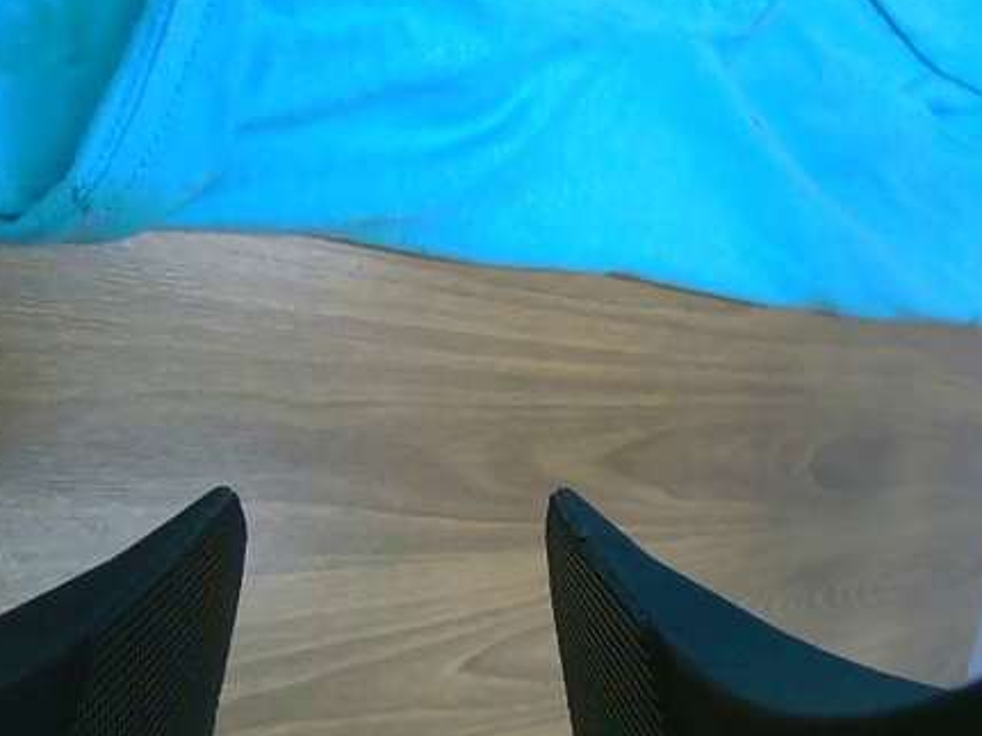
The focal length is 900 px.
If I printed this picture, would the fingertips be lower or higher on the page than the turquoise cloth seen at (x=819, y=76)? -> lower
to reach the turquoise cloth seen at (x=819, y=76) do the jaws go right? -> yes
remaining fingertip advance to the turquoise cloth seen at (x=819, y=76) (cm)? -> 23.5
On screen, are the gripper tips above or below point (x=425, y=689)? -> above
